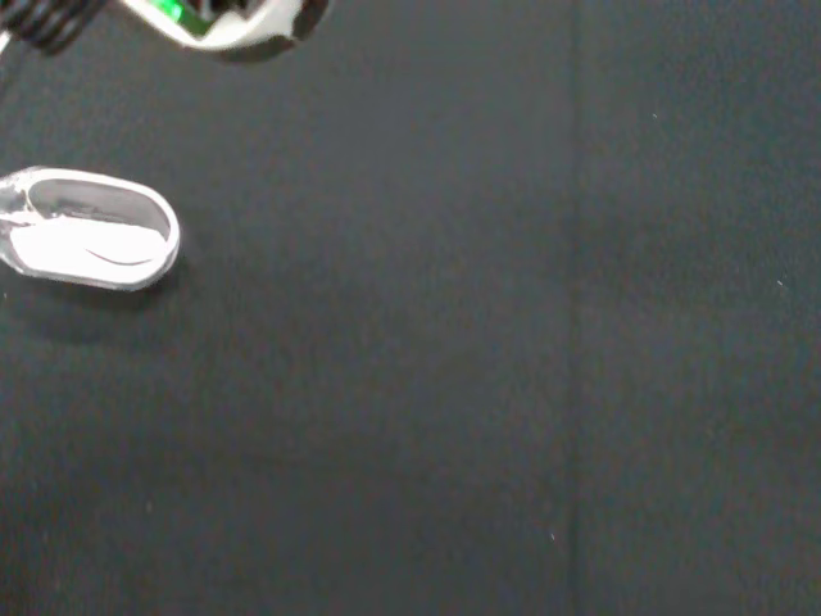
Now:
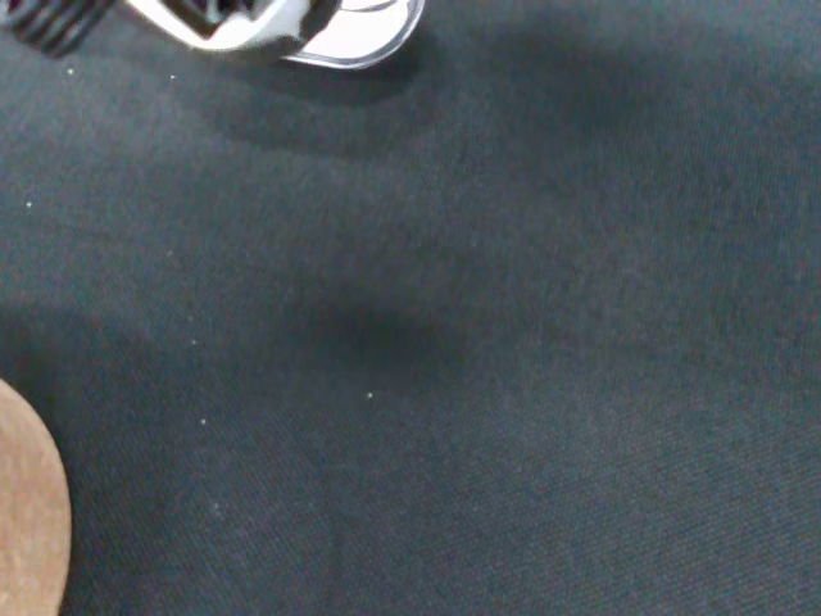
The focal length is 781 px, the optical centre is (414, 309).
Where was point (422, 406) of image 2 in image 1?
[179, 513]
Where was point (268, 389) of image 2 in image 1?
[80, 512]
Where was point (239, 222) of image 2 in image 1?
[55, 401]
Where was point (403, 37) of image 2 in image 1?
[165, 269]
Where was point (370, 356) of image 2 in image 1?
[146, 485]
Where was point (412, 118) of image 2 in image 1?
[172, 322]
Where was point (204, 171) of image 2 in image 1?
[28, 366]
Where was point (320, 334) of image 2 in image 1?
[113, 473]
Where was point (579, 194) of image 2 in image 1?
[277, 370]
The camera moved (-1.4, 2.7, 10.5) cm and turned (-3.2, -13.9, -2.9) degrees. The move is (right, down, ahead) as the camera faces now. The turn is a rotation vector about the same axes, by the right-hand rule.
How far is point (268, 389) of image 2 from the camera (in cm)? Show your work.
In image 1: (80, 512)
Lens distortion: small
With the camera's turn undone = (80, 512) rotated by (3.2, 13.9, 2.9) degrees = (281, 442)
Parallax in y = 442 - 389 = 53 px
Pixels from centre = 442 - 309 = 133 px
Depth = (focal length * move down - pixels from centre * move ahead) / parallax = (781 * 2.7 - 133 * 10.5) / 53 = (2108.7 - 1396.5) / 53 = 712.2 / 53 = 13.4 cm
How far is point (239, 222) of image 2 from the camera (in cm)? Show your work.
In image 1: (55, 401)
Lens distortion: small
With the camera's turn undone = (55, 401) rotated by (3.2, 13.9, 2.9) degrees = (263, 339)
Parallax in y = 339 - 222 = 117 px
Pixels from centre = 339 - 309 = 30 px
Depth = (focal length * move down - pixels from centre * move ahead) / parallax = (781 * 2.7 - 30 * 10.5) / 117 = (2108.7 - 315) / 117 = 1793.7 / 117 = 15.3 cm
